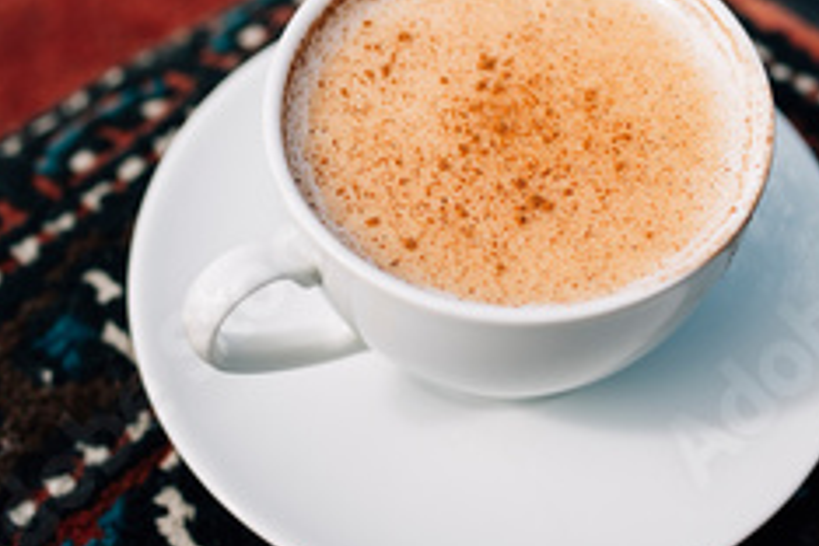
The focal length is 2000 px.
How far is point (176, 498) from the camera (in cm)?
40.4
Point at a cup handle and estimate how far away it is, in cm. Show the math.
Location: (274, 334)
Edge pixels: (183, 299), (362, 341)
Apparent size = √((362 - 183)² + (341 - 299)²) = 184 px
True size ≈ 3.4 cm
Depth = focal length · true size / apparent size = 2000 · 3.4 / 184 = 37.0 cm
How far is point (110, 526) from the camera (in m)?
0.402
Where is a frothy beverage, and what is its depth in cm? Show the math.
Location: (523, 120)
Edge pixels: (285, 103), (761, 138)
Apparent size = √((761 - 285)² + (138 - 103)²) = 477 px
True size ≈ 9.5 cm
Depth = focal length · true size / apparent size = 2000 · 9.5 / 477 = 39.8 cm
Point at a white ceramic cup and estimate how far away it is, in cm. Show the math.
Location: (435, 313)
Edge pixels: (211, 362), (764, 75)
Apparent size = √((764 - 211)² + (362 - 75)²) = 623 px
True size ≈ 11.4 cm
Depth = focal length · true size / apparent size = 2000 · 11.4 / 623 = 36.6 cm
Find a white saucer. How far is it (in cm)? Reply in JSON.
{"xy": [502, 460], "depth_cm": 38.4}
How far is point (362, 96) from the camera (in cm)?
39.9
